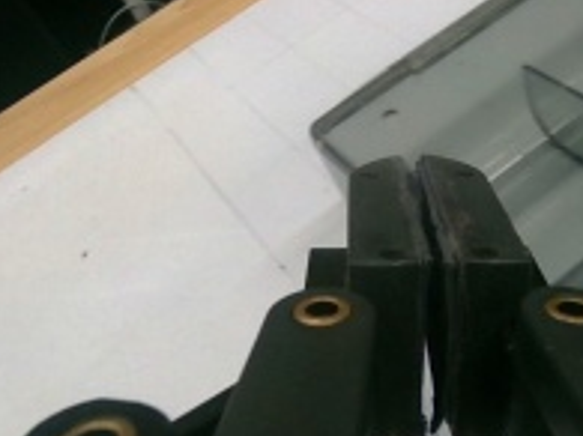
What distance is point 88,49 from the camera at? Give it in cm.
About 156.6 cm
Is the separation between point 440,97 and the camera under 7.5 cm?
No
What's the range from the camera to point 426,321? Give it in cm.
About 8.9 cm
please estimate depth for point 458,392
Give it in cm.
About 8.8 cm
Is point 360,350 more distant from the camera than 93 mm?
No
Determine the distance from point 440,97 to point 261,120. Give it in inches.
About 3.9 in
